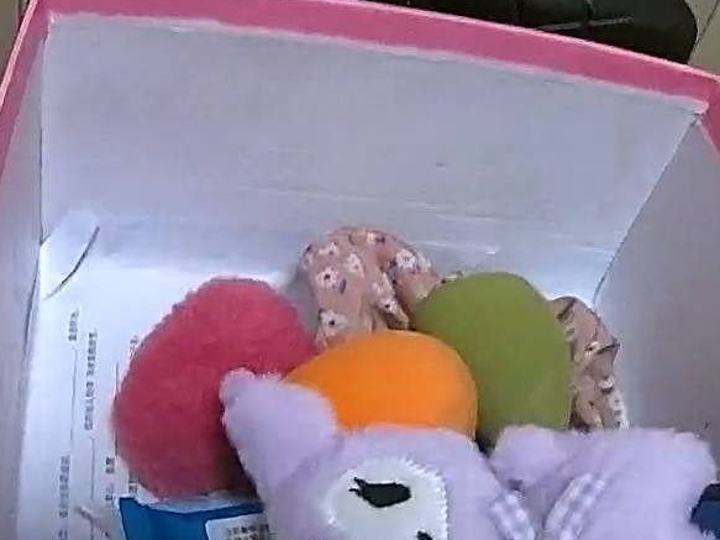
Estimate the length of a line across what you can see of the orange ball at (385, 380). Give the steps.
True size ≈ 4.6 cm
Edges: (291, 374), (475, 386)
Size in the image = √((475 - 291)² + (386 - 374)²) = 184 px
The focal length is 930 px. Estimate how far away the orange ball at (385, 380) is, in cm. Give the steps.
Distance from the camera = focal length · true size / size in the image = 930 · 4.6 / 184 = 23.2 cm
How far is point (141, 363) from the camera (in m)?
0.241
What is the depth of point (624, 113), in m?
0.274
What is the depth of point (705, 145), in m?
0.273
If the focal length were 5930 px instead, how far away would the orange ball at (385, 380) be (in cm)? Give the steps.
Distance from the camera = focal length · true size / size in the image = 5930 · 4.6 / 184 = 148.2 cm
